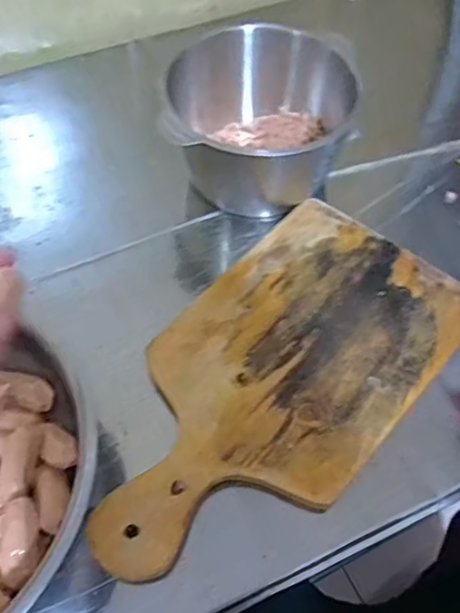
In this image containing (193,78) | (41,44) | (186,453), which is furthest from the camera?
(41,44)

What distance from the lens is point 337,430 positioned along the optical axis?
423mm

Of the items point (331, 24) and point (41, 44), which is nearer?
point (41, 44)

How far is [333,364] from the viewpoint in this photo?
447 mm

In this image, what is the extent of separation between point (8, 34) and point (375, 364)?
530 millimetres

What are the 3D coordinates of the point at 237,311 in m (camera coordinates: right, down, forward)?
(0.006, 0.004, 0.476)

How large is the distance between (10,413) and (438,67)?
86.1 cm

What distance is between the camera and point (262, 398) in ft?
1.431

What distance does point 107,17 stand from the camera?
68.0 cm

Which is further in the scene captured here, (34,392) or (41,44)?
(41,44)

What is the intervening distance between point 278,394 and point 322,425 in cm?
4.1

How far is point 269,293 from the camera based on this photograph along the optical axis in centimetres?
48.6

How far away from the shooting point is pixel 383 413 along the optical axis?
43.0 cm

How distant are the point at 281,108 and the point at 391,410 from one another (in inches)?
13.42

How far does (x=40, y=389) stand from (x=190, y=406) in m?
0.109

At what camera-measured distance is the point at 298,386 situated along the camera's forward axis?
44.3cm

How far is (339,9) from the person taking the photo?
2.594 ft

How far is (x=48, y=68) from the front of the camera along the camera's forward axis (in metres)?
0.698

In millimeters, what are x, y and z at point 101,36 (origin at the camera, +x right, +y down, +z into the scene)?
(-152, -317, 697)

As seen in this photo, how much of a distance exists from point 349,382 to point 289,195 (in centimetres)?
19.1

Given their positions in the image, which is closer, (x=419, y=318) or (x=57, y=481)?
(x=57, y=481)

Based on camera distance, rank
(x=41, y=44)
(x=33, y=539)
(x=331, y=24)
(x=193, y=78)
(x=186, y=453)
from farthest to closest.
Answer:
(x=331, y=24) > (x=41, y=44) > (x=193, y=78) > (x=186, y=453) > (x=33, y=539)

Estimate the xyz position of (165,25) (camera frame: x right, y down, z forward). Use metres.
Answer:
(-0.077, -0.336, 0.711)
